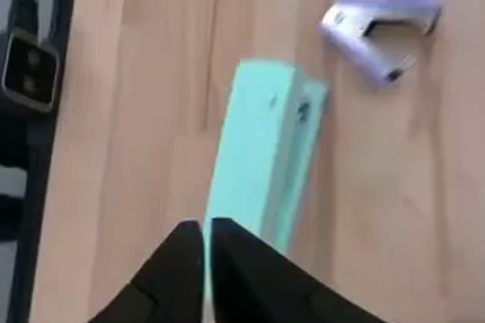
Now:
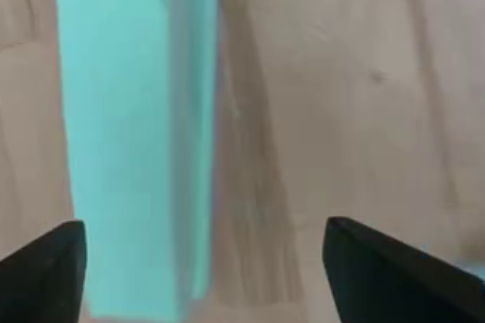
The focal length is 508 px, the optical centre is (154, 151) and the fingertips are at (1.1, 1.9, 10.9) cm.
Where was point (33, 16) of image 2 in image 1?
[206, 117]
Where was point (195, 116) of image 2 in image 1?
[286, 198]
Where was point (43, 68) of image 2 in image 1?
[205, 150]
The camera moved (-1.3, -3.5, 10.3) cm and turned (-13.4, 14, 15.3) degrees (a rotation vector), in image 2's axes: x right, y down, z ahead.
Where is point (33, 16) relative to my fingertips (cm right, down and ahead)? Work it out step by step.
Same point in image 1: (206, 117)
Lens distortion: small
Without the rotation = (206, 117) rotated by (13.4, -14, -15.3) degrees = (54, -3)
Shift in x = 54 − 33 = 21 px
Pixels from centre = 54 − 154 = -100 px
Depth = (focal length × move right − pixels from centre × move ahead) ÷ shift = (508 × (-1.3) − (-100) × 10.3) ÷ 21 = (-660.4 − (-1030)) ÷ 21 = 369.6 ÷ 21 = 17.6 cm
Right of the camera = (x − centre x) × depth ÷ focal length = (33 − 154) × 17.6 ÷ 508 = -4.2 cm
Down from the camera = (y − centre y) × depth ÷ focal length = (16 − 151) × 17.6 ÷ 508 = -4.7 cm
Offset = (right, down, depth) − fingertips = (-4.2, -4.7, 17.6) − (1.1, 1.9, 10.9) = (-5.3, -6.6, 6.7) cm
Is that point where the fingertips would close? no
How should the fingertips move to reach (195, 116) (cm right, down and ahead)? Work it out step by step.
Same point in image 1: (286, 198)
Lens distortion: small
Without the rotation = (286, 198) rotated by (13.4, -14, -15.3) degrees = (152, 60)
Shift in y = 60 − 116 = -56 px
Pixels from centre = 60 − 151 = -91 px
Depth = (focal length × move down − pixels from centre × move ahead) ÷ shift = (508 × (-3.5) − (-91) × 10.3) ÷ (-56) = (-1778 − (-937.3)) ÷ (-56) = -840.7 ÷ (-56) = 15.0 cm
Right of the camera = (x − centre x) × depth ÷ focal length = (195 − 154) × 15.0 ÷ 508 = 1.2 cm
Down from the camera = (y − centre y) × depth ÷ focal length = (116 − 151) × 15.0 ÷ 508 = -1.0 cm
Offset = (right, down, depth) − fingertips = (1.2, -1.0, 15.0) − (1.1, 1.9, 10.9) = (0.1, -2.9, 4.1) cm
Is that point where the fingertips would close? no
